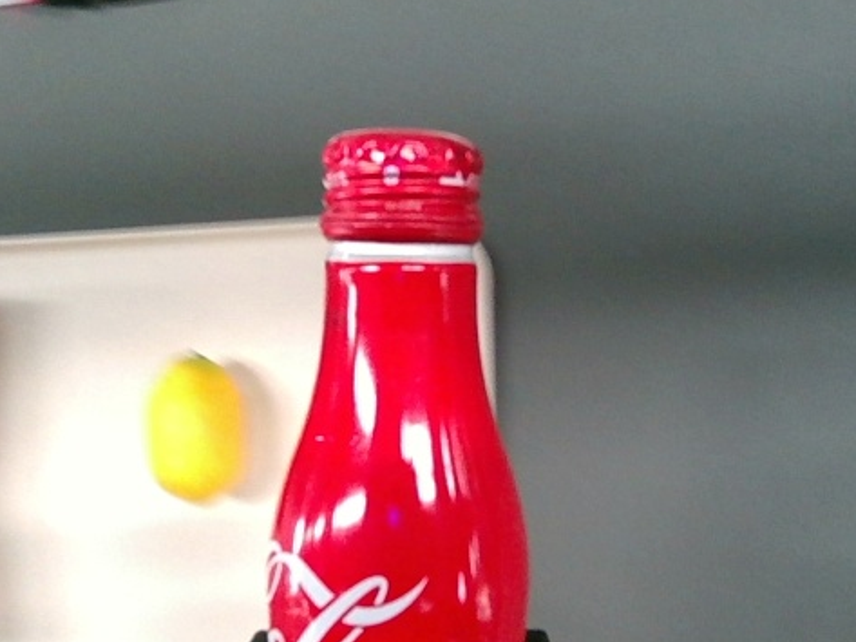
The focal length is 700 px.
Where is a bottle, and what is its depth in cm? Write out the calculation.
Location: (397, 568)
Endpoints: (283, 494), (516, 494)
Apparent span = 516 - 283 = 233 px
Real span ≈ 3.9 cm
Distance from the camera = focal length * real span / apparent span = 700 * 3.9 / 233 = 11.7 cm
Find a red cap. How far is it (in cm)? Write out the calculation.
Location: (400, 185)
Endpoints: (324, 185), (478, 185)
Apparent span = 478 - 324 = 154 px
Real span ≈ 2.4 cm
Distance from the camera = focal length * real span / apparent span = 700 * 2.4 / 154 = 10.9 cm
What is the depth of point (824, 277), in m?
0.370
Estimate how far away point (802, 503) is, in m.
0.375
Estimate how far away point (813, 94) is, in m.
0.369
